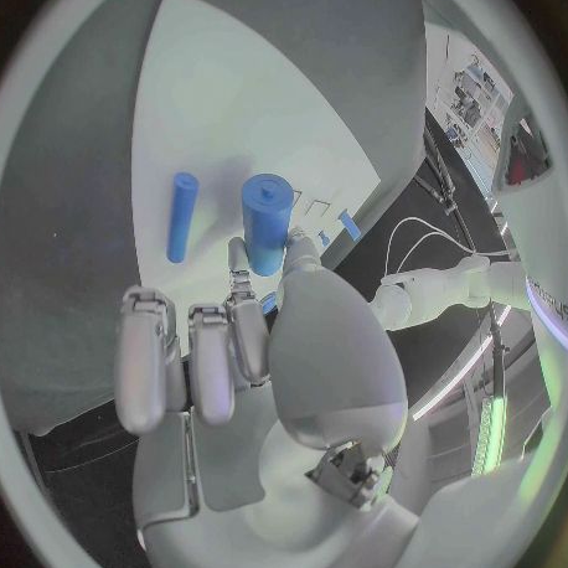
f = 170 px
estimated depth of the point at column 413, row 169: 44.0 cm
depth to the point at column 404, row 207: 59.2 cm
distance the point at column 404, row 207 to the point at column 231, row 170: 77.6 cm
